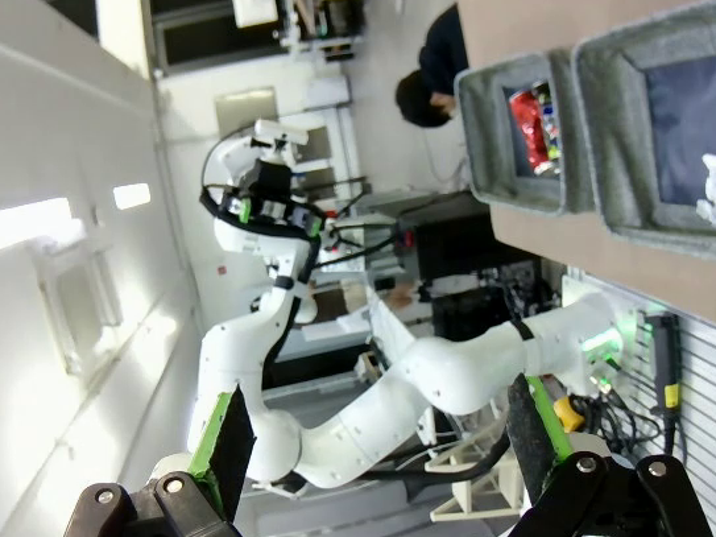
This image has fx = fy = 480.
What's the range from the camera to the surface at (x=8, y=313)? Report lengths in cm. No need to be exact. 197 centimeters
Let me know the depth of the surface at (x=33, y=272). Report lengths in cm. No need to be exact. 229 centimeters
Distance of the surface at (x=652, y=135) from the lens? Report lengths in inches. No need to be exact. 18 inches
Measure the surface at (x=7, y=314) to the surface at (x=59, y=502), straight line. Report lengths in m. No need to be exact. 0.99 meters
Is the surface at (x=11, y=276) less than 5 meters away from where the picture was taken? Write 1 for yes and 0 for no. 1
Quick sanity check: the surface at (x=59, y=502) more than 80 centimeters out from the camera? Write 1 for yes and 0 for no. 1
